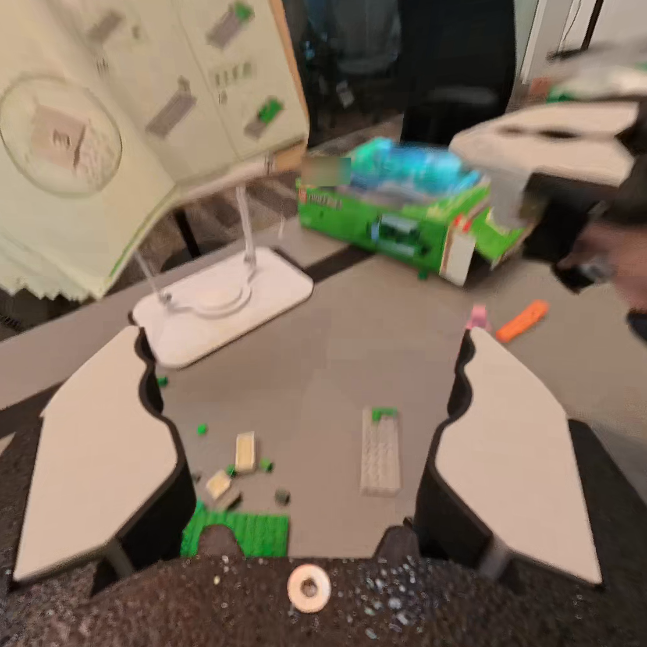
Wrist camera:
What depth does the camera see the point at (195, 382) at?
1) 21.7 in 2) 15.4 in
2)
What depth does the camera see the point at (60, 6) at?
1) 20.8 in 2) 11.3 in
2)
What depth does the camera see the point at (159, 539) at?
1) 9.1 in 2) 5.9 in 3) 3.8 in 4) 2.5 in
4)
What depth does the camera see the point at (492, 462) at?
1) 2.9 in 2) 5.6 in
1)
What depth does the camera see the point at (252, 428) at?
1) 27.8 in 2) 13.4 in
2)
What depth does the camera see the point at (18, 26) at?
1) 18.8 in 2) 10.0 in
2)
